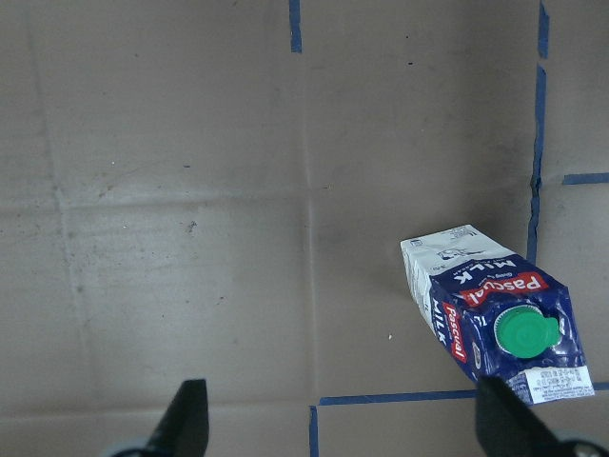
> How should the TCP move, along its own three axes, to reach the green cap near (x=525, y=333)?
125 mm to the right, 21 mm down and 116 mm forward
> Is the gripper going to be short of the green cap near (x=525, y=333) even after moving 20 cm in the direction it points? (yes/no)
no
